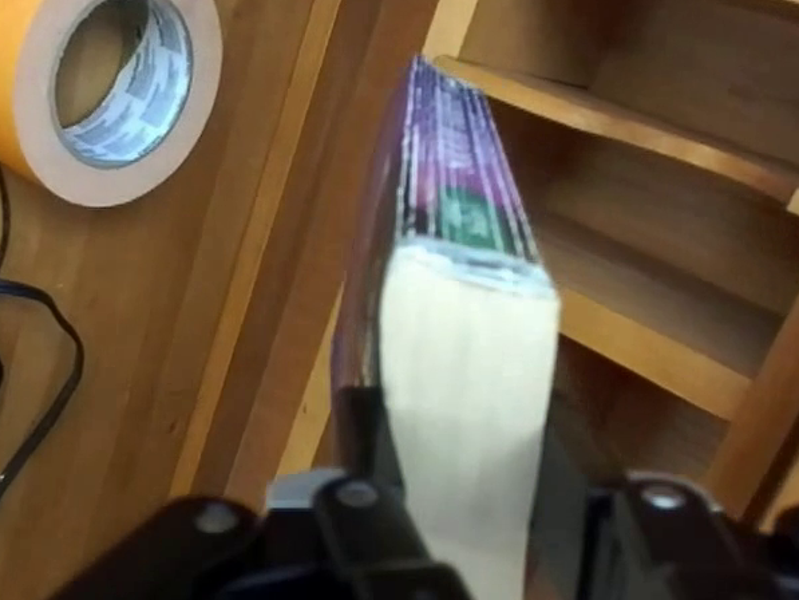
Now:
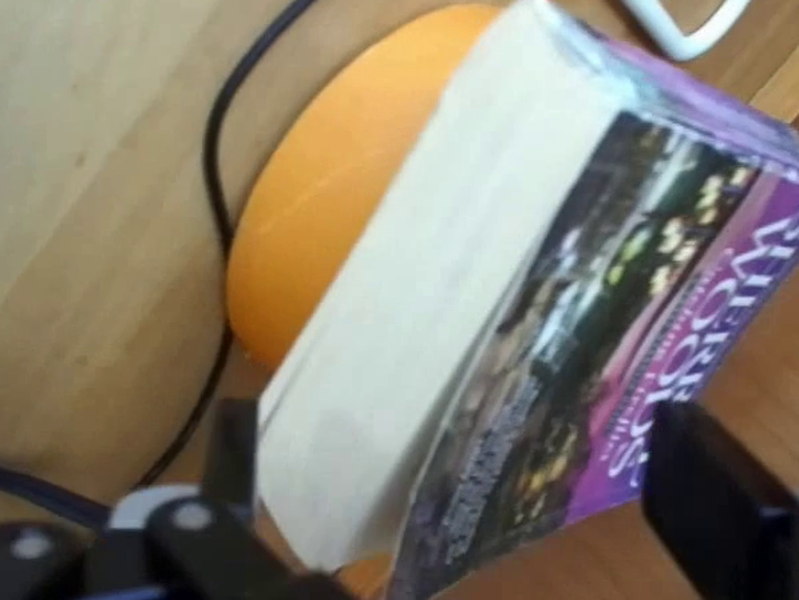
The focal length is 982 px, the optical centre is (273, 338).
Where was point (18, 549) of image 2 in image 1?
on the gripper
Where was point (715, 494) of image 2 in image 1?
on the gripper
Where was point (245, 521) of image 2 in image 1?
on the gripper
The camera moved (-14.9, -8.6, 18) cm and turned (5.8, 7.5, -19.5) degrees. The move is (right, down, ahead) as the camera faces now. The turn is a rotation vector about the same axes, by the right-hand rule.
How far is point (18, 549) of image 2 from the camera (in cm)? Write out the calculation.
Match in image 1: it moves with the camera, so can't triangulate
Estimated depth ≈ 11.2 cm
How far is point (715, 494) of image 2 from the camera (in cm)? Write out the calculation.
Match in image 1: it moves with the camera, so can't triangulate
Estimated depth ≈ 14.1 cm
